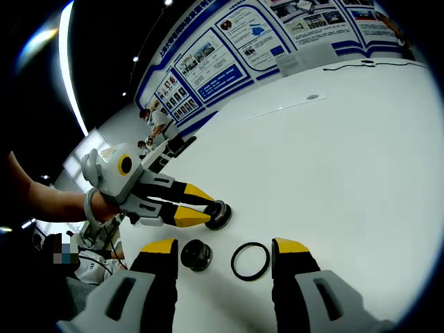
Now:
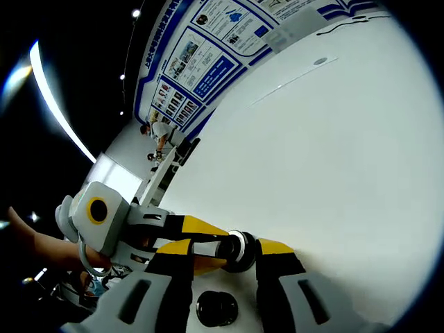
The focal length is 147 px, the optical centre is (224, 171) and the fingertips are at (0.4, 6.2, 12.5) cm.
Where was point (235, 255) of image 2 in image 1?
[215, 215]
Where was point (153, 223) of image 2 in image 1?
[162, 184]
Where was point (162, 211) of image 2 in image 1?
[170, 178]
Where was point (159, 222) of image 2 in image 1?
[167, 184]
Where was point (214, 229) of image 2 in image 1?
[206, 196]
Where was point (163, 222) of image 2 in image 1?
[170, 185]
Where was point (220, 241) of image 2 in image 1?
[207, 205]
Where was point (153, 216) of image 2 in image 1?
[162, 180]
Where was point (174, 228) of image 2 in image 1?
[178, 190]
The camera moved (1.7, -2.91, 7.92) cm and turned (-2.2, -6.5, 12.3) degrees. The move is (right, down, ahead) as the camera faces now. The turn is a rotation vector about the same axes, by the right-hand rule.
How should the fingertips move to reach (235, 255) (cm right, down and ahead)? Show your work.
Match in image 1: (215, 215)
Lens distortion: too large to triangulate
Estimated depth ≈ 11.5 cm
Right of the camera ≈ 0.9 cm
Down from the camera ≈ 7.4 cm
Offset = (right, down, depth) - fingertips = (0.9, 7.4, 11.5) - (0.4, 6.2, 12.5) = (0.5, 1.2, -1.0) cm
Is that point where the fingertips would close? maybe
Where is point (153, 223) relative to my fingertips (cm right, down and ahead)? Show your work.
Match in image 1: (162, 184)
Lens distortion: too large to triangulate
Estimated depth ≈ 13.7 cm
Right of the camera ≈ -7.6 cm
Down from the camera ≈ 5.6 cm
Offset = (right, down, depth) - fingertips = (-7.6, 5.6, 13.7) - (0.4, 6.2, 12.5) = (-8.0, -0.6, 1.2) cm
Is that point where the fingertips would close? no
